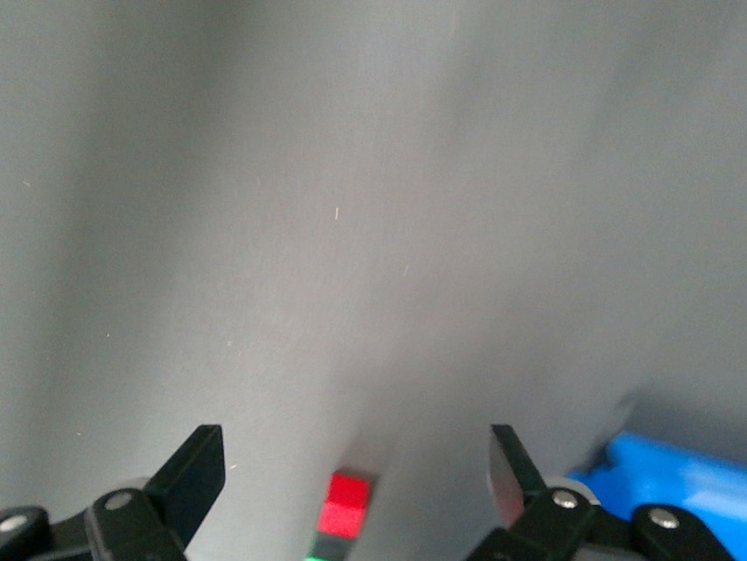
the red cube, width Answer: 37 millimeters
